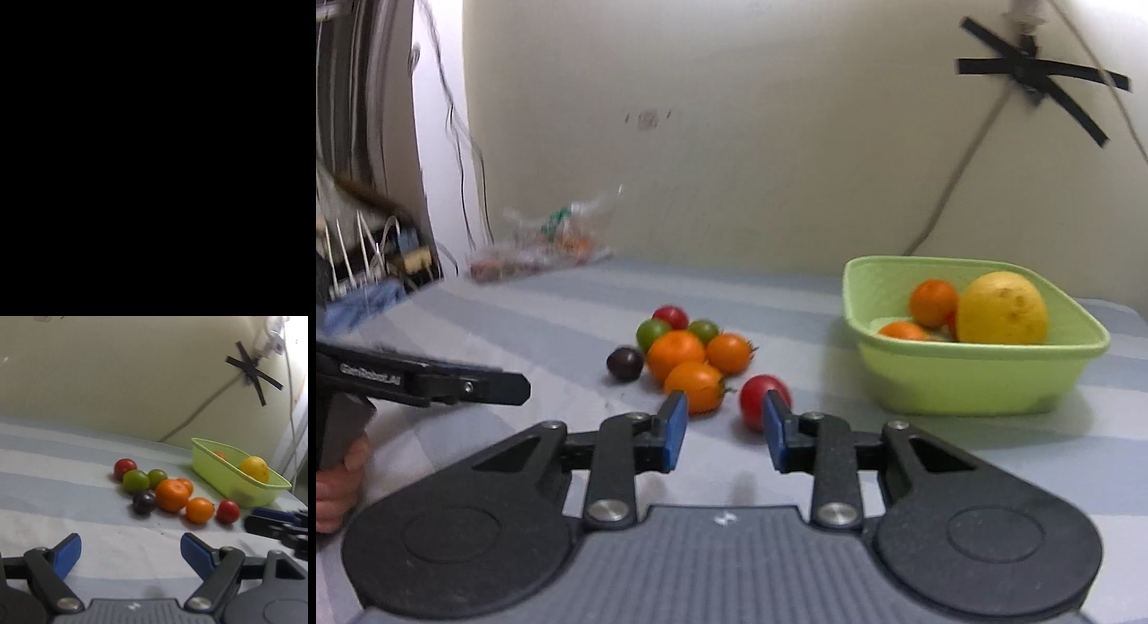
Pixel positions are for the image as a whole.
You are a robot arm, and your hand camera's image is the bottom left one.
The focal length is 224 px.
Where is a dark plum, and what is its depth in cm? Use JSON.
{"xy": [144, 502], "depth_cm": 22.9}
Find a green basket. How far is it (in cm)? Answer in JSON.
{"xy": [227, 483], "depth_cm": 32.8}
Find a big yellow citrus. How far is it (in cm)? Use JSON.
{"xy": [254, 469], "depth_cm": 36.0}
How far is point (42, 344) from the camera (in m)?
0.347
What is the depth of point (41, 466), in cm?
26.2
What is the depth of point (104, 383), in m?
0.428
